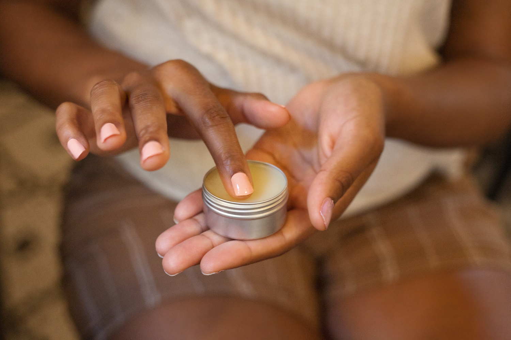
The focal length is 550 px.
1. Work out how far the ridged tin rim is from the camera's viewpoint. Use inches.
Around 12.8 inches.
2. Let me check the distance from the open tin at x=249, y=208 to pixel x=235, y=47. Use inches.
Around 7.6 inches.
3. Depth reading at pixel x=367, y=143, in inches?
Around 13.0 inches.
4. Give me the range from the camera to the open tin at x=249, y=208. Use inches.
Around 12.8 inches.
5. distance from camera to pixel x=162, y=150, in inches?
Around 11.4 inches.
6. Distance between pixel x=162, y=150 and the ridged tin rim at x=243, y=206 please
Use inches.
Around 2.5 inches.
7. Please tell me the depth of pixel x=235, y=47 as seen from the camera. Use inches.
Around 18.5 inches.
